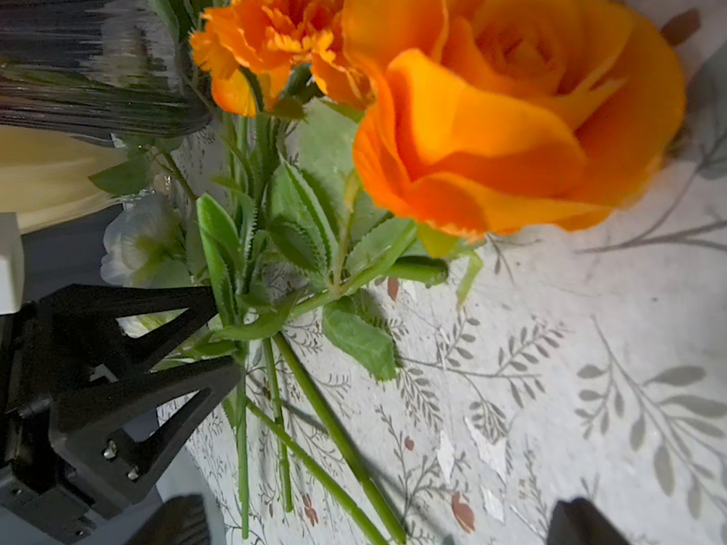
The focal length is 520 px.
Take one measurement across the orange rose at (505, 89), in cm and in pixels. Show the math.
Physical size ~ 6.1 cm
Edge pixels: (375, 100), (683, 76)
Apparent size = sqrt((683 - 375)**2 + (100 - 76)**2) = 309 px
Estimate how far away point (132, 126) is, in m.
0.354
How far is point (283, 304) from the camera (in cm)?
25.7
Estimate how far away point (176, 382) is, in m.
0.246
